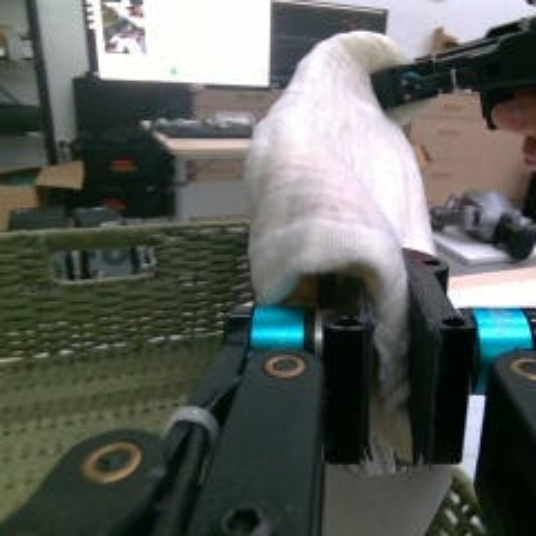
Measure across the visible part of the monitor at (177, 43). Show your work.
Real size ≈ 58.1 cm
Edges: (88, 43), (269, 43)
Size in pixels = 269 - 88 = 181 px
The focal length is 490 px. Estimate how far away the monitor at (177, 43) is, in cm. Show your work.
Distance = focal length * real size / size in pixels = 490 * 58.1 / 181 = 157.3 cm
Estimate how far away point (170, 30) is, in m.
1.57
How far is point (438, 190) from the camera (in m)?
3.12
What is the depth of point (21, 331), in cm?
40.3
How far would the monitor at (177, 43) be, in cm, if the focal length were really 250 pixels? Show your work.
Distance = focal length * real size / size in pixels = 250 * 58.1 / 181 = 80.2 cm
